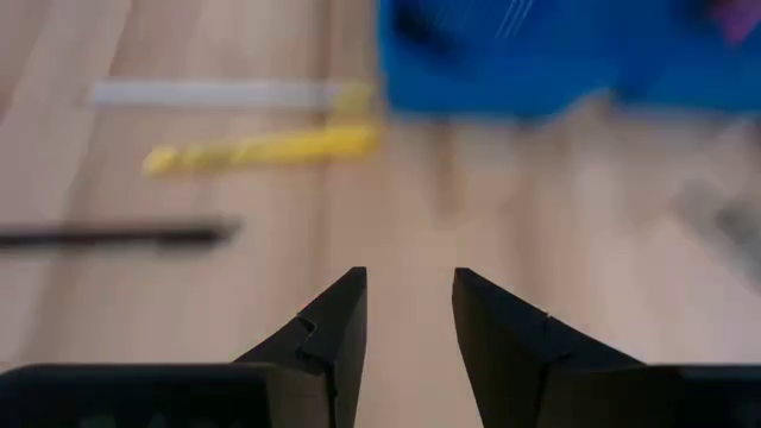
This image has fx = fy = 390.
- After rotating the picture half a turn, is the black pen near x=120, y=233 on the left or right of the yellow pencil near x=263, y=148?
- Right
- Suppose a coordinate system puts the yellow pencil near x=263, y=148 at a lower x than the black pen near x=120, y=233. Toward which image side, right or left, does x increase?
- Left
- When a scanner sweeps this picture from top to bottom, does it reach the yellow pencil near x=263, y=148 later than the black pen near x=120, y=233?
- No
